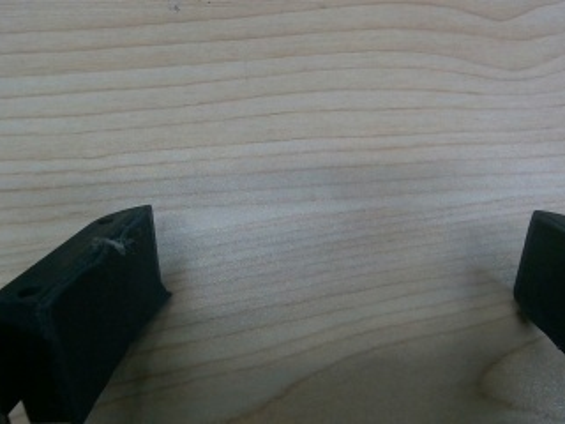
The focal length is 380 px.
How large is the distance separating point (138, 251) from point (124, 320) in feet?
0.04

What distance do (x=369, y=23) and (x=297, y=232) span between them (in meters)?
0.09

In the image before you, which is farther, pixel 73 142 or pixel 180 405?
pixel 73 142

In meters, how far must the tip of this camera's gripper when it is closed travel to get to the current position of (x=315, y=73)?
0.06

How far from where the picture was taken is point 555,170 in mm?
110

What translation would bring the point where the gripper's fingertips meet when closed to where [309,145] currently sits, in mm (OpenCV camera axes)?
(-7, -28, 5)

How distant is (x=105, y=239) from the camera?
0.237 ft

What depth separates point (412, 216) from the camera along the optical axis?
10.6 centimetres

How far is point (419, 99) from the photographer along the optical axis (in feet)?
0.41

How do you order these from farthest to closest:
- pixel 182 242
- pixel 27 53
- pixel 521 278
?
pixel 27 53 > pixel 182 242 > pixel 521 278

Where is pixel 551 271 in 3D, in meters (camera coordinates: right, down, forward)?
(0.054, 0.012, 0.073)

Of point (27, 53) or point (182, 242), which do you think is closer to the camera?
point (182, 242)

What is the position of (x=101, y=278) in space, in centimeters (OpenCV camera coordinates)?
(-3.1, 1.1, 6.8)

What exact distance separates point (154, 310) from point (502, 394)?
0.273 feet

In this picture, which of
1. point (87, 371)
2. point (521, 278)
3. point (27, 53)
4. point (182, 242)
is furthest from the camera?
point (27, 53)

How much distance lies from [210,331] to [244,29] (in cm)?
10.6

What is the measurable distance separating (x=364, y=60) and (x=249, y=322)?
0.312 feet

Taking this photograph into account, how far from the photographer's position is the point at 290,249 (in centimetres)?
10.4

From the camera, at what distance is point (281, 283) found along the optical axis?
100 mm

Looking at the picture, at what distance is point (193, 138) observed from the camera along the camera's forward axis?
12.0 centimetres

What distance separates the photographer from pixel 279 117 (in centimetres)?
12.3

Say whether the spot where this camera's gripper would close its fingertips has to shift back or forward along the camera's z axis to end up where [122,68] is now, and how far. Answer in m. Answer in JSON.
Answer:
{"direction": "forward", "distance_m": 0.022}

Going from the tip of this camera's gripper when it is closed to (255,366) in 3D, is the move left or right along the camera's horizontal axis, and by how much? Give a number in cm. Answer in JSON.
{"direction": "left", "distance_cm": 2.2}

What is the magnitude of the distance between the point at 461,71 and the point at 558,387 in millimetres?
99

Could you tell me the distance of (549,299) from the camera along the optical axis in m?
0.07

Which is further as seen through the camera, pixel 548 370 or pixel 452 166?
pixel 452 166

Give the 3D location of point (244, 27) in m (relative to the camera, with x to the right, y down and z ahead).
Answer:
(-0.014, -0.068, 0.141)
